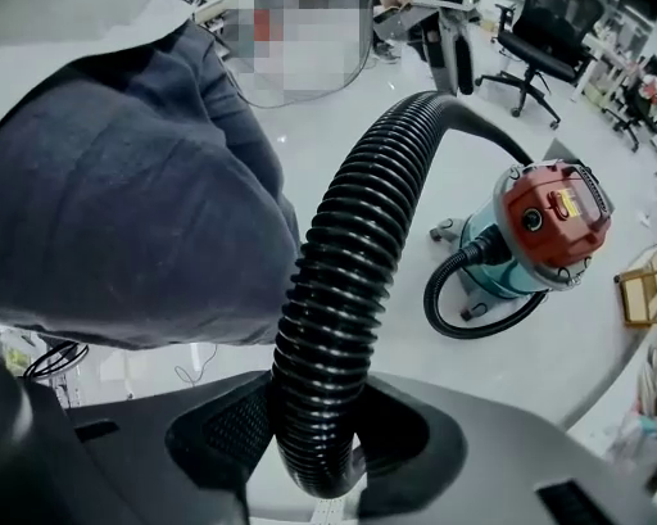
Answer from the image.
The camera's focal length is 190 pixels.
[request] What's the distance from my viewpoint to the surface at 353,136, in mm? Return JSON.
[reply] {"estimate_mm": 926}
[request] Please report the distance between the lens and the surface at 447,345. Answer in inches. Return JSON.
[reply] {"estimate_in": 22.8}
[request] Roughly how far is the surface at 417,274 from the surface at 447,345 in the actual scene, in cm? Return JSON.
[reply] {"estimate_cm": 27.1}
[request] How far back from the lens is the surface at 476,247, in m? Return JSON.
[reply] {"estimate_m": 0.399}
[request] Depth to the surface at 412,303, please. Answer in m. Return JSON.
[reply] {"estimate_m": 0.640}
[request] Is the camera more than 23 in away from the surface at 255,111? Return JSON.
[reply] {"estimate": true}
